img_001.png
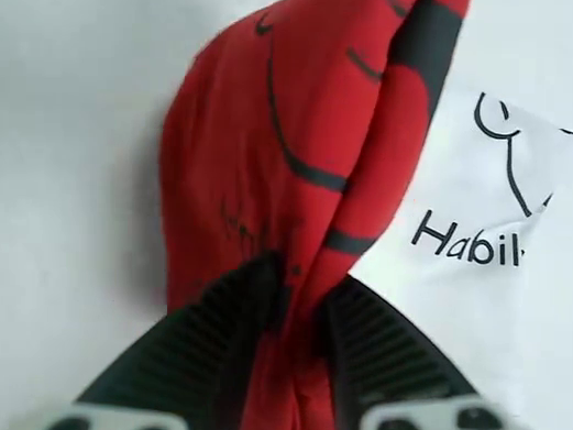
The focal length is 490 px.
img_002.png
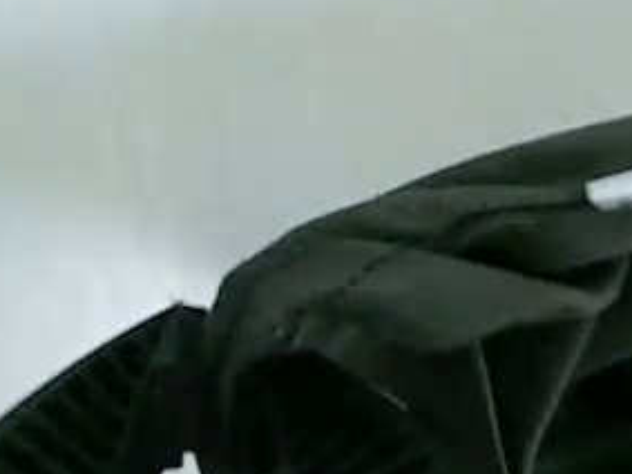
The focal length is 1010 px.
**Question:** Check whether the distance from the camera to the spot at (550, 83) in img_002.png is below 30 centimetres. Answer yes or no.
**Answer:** Yes.

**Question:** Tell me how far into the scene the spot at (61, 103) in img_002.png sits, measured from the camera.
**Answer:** About 23.2 centimetres.

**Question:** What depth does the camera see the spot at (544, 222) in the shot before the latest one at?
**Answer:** About 27.9 centimetres.

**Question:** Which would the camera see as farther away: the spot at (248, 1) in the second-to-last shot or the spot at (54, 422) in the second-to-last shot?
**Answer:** The spot at (248, 1) in the second-to-last shot.

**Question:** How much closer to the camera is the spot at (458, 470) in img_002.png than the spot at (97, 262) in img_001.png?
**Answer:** 15.7 centimetres.

